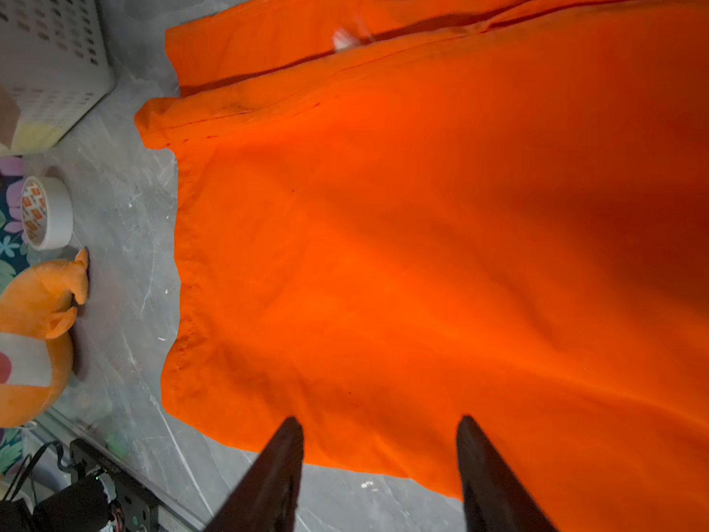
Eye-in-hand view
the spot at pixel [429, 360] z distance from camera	187 mm
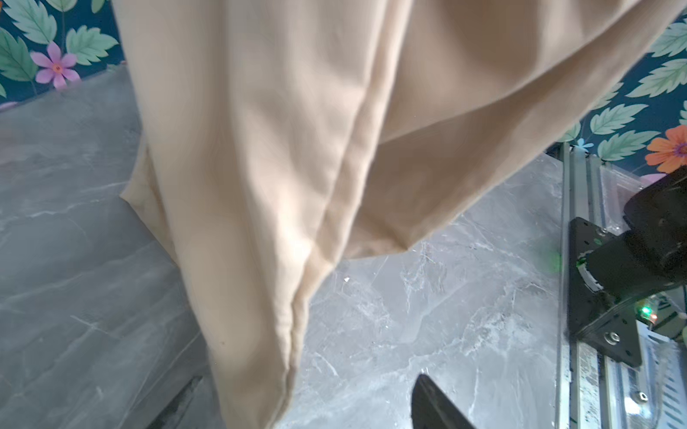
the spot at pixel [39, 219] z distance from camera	267 mm
